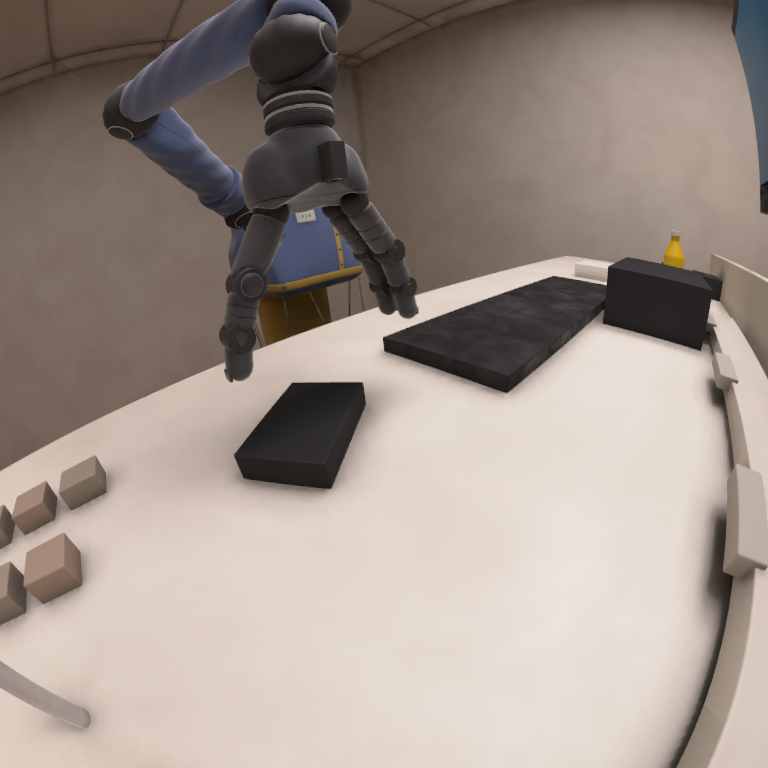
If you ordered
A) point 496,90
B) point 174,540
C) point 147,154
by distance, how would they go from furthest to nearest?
1. point 496,90
2. point 147,154
3. point 174,540

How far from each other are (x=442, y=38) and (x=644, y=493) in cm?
336.7

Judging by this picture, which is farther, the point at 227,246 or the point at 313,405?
the point at 227,246

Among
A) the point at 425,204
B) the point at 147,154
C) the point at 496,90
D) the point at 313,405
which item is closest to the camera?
the point at 313,405

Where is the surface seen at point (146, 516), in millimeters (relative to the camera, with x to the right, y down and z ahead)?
(-221, 123, 240)

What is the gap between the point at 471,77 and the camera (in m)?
1.788

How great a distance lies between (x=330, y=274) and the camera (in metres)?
1.095

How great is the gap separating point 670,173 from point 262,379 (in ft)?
7.934

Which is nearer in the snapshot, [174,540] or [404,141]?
[174,540]

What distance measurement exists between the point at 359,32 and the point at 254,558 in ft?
11.535

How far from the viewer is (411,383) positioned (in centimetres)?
42.6

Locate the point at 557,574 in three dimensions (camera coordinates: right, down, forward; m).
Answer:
(0.112, 0.123, 0.172)

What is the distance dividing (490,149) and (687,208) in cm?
149.5

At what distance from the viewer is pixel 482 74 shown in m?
1.717

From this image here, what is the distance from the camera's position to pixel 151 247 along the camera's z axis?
1.948m

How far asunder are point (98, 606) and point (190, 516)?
0.397ft

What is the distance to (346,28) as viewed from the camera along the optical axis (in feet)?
5.416

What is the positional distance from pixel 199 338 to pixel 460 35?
3363 mm

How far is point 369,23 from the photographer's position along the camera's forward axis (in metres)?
1.602

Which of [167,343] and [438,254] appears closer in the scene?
[167,343]

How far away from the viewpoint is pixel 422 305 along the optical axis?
0.766 metres

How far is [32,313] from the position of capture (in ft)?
4.586

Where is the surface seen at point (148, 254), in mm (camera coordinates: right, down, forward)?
(-1768, -972, 1950)
